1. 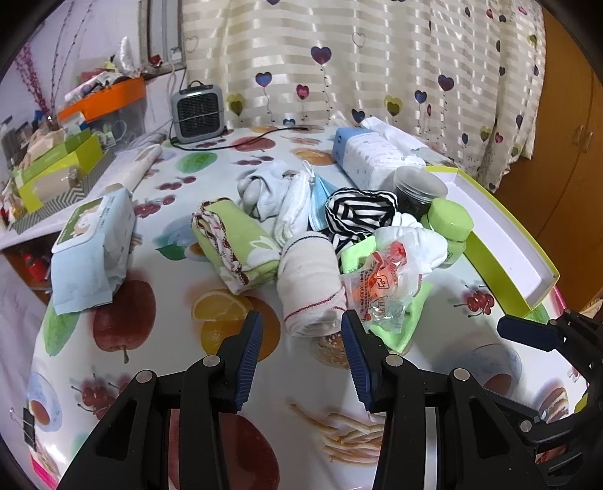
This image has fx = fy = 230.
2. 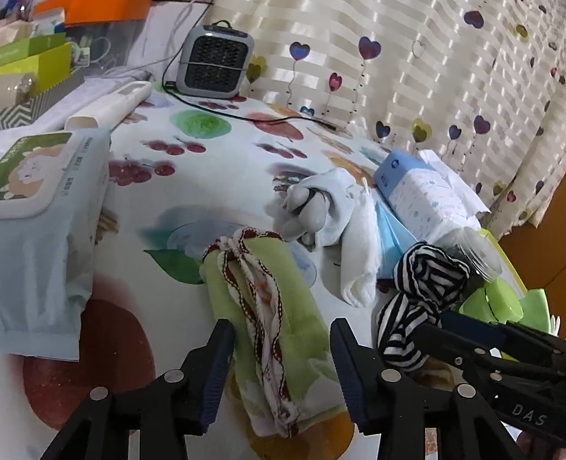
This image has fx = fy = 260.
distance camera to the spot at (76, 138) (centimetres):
13
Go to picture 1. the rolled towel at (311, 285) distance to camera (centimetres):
15
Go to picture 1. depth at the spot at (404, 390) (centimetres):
6
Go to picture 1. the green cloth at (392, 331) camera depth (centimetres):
16
